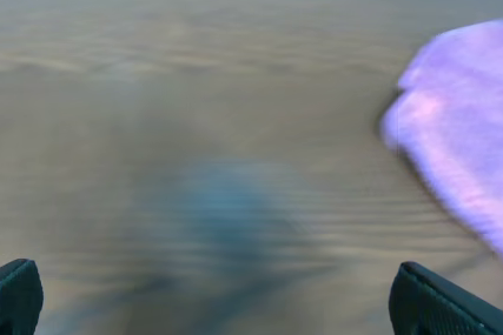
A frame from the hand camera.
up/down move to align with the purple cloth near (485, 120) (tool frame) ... Down by 0.06 meters.
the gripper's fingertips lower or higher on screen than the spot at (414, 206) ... Lower.
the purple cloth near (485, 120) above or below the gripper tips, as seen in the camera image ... Above.
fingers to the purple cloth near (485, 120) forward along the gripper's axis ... 0.25 meters.
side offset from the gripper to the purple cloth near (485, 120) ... Right by 0.25 meters.
